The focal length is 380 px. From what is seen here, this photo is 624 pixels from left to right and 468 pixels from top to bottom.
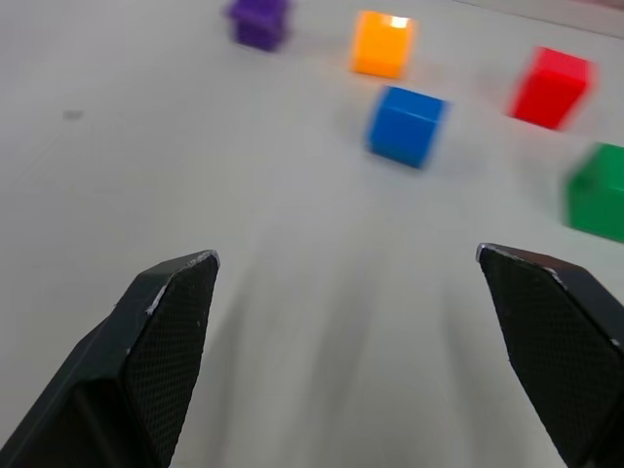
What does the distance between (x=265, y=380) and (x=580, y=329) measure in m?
0.086

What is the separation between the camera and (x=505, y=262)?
0.089 metres

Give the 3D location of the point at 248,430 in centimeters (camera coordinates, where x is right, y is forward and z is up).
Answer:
(-1.8, 10.9, -5.8)

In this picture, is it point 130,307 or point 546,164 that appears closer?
point 130,307

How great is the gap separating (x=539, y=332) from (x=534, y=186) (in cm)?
13.0

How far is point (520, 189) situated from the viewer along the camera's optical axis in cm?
17.9

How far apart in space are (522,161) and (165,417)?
0.633ft

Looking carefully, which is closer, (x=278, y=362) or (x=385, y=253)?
(x=278, y=362)

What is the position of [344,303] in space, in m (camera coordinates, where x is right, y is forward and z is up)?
(0.012, 0.135, -0.026)

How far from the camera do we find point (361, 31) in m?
0.212

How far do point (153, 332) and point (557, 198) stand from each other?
186 mm

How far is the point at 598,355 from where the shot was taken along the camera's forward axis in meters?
0.060

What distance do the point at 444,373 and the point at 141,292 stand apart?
9.3cm

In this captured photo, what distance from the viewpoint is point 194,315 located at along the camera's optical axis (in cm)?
8.4

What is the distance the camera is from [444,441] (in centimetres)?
10.4

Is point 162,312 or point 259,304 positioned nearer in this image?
point 162,312

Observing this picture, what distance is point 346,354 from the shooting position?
0.124 meters

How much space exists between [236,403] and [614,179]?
172mm

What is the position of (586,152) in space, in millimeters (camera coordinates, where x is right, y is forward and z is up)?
(146, 200, 41)

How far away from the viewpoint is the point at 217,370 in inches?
4.64

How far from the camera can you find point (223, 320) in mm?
127

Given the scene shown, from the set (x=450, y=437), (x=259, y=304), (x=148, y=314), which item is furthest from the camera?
(x=259, y=304)

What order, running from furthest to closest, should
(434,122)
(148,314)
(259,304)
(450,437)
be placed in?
(434,122) > (259,304) > (450,437) > (148,314)
